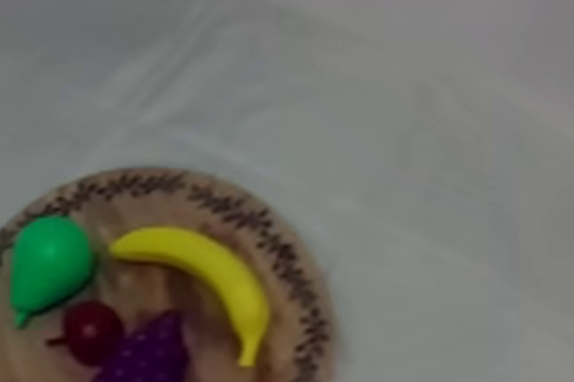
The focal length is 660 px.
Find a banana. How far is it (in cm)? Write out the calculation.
Position in the image: (177, 248)
Edges: (143, 229), (263, 332)
Size in pixels = sqrt((263 - 143)^2 + (332 - 229)^2) = 158 px
Physical size ≈ 12.2 cm
Depth = focal length * physical size / size in pixels = 660 * 12.2 / 158 = 51.0 cm
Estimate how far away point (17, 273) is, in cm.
49.0
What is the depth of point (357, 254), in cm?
52.2
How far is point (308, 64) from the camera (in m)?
0.606
